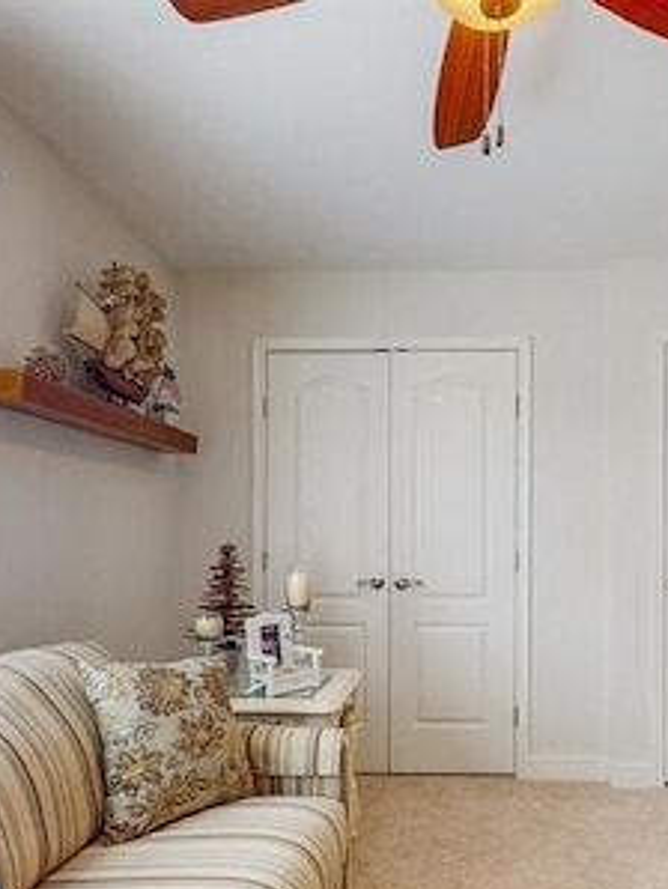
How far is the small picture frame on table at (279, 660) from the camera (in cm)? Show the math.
Endpoints: (283, 611), (283, 696)
Physical size ≈ 28.4 cm
Size in the image = 696 − 611 = 85 px
Focal length ≈ 790 px
Depth = focal length × physical size / size in the image = 790 × 28.4 / 85 = 264.0 cm
